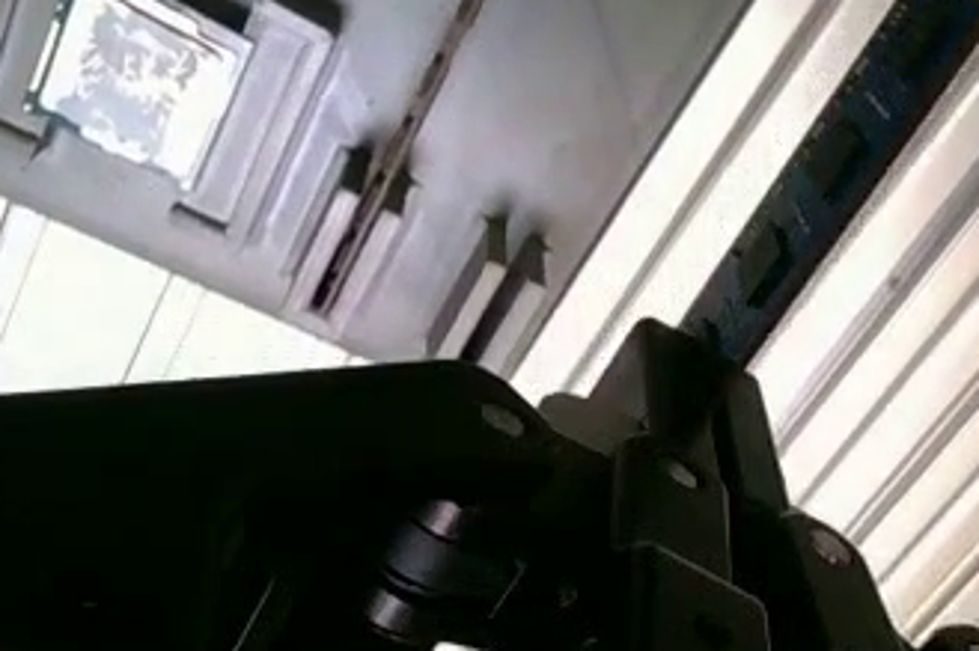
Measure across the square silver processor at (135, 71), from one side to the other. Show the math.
True span ≈ 3.5 cm
Edges: (100, 146), (169, 1)
Span in the image = √((169 - 100)² + (146 - 1)²) = 161 px
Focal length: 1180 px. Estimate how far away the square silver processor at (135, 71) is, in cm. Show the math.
Depth = focal length · true span / span in the image = 1180 · 3.5 / 161 = 25.7 cm
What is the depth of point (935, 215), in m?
0.297
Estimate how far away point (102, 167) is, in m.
0.264
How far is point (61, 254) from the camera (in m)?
0.283
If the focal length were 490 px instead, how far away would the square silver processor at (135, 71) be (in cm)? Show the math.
Depth = focal length · true span / span in the image = 490 · 3.5 / 161 = 10.7 cm
